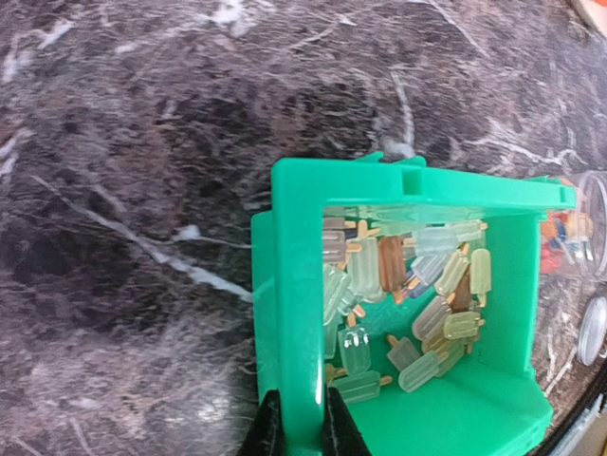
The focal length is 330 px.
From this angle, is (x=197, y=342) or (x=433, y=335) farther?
(x=433, y=335)

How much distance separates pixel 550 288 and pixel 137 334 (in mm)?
319

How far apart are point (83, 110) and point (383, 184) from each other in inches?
5.13

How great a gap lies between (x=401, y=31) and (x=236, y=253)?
164 mm

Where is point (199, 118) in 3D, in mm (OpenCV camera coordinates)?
(-43, -49, 135)

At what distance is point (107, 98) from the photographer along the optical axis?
0.12 meters

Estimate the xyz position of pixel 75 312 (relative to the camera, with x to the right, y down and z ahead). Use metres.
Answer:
(-0.098, 0.037, 0.119)

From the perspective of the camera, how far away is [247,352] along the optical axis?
0.14m

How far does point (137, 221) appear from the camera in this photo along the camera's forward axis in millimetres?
128

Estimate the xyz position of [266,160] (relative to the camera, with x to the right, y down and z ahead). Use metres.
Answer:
(-0.014, -0.031, 0.146)

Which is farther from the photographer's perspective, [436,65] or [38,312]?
[436,65]

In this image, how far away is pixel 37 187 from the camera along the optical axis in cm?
11.2

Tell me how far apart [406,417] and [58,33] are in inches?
10.18

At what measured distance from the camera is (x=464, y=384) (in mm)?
160

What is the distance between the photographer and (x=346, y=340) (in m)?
0.15

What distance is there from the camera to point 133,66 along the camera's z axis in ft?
0.41

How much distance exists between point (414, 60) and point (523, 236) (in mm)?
124

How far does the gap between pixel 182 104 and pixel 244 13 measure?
2.34 inches

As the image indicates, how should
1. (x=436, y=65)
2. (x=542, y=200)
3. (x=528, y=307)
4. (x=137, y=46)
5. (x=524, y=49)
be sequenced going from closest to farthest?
(x=542, y=200), (x=137, y=46), (x=528, y=307), (x=436, y=65), (x=524, y=49)

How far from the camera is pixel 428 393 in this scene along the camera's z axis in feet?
0.52

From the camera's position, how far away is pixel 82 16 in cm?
11.3

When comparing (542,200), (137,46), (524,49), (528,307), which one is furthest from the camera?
(524,49)

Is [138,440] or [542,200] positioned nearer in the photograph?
[542,200]
